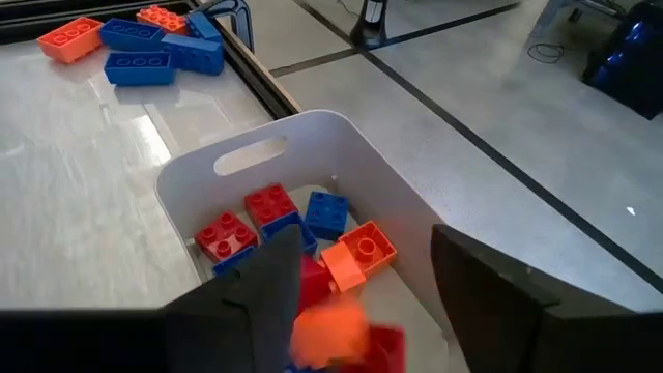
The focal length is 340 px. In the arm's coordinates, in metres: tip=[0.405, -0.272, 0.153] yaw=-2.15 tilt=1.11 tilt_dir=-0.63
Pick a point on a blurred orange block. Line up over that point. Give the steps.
Blurred orange block: pixel (330, 331)
Spot straight below the gripper: (333, 335)
Error right in the picture ~ -0.001 m
Error up in the picture ~ 0.002 m
Picture right, in the arm's axes = (cos(yaw), sin(yaw)) = (cos(-2.15), sin(-2.15)) = (-0.547, -0.837)
Picture up, in the arm's axes = (-sin(yaw), cos(yaw)) = (0.837, -0.547)
Move = error right * picture right + error up * picture up = -0.001 * (-0.547, -0.837) + 0.002 * (0.837, -0.547) = (0.002, 0.000) m
Target = tip + move = (0.405, -0.272) + (0.002, 0.000) = (0.407, -0.272) m
Length of the move = sqrt(0.002**2 + 0.000**2) = 0.002 m
Already lined up (within 0.02 m)? 0.002 < 0.02, so yes
